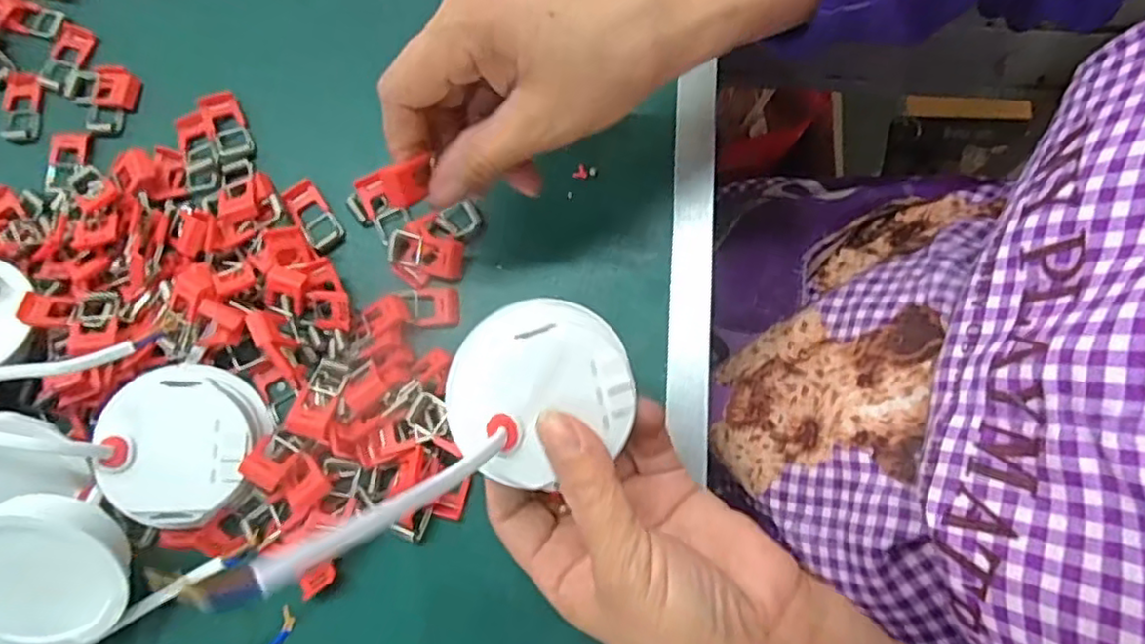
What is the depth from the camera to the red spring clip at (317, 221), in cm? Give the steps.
Edges: (292, 186), (334, 249)
Physical size parallel to the image plane: about 3.8 cm
Size in pixels = sqrt((334 - 292)^2 + (249 - 186)^2) = 76 px
Focal length: about 660 px
Distance = focal length * physical size / size in pixels = 660 * 3.8 / 76 = 33.0 cm
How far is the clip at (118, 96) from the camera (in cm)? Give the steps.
Edges: (121, 66), (109, 135)
Physical size parallel to the image plane: about 3.7 cm
Size in pixels = sqrt((121 - 109)^2 + (135 - 66)^2) = 70 px
Distance = focal length * physical size / size in pixels = 660 * 3.7 / 70 = 34.9 cm
